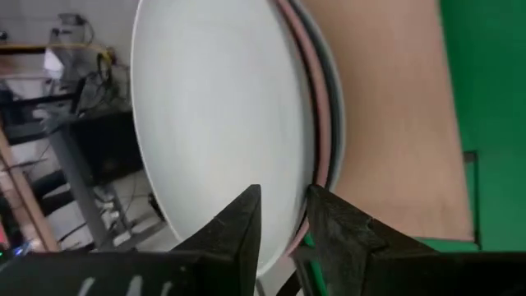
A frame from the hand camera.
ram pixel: Not visible
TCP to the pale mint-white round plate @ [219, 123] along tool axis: 94 millimeters
